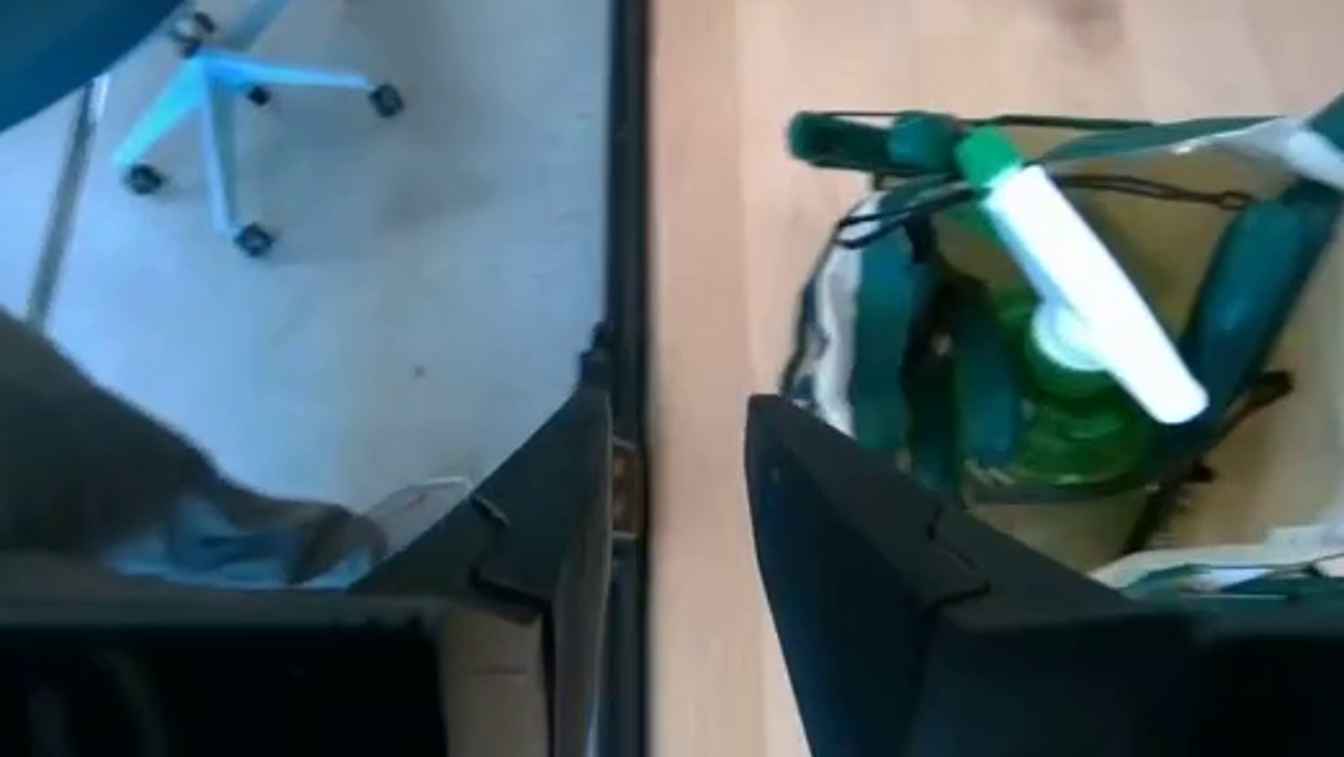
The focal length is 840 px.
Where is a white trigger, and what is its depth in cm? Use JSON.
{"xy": [1069, 307], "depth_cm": 24.2}
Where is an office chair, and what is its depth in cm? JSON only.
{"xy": [101, 11], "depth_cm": 122.4}
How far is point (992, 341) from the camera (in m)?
0.276
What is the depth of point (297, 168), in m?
1.695
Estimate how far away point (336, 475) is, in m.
1.448
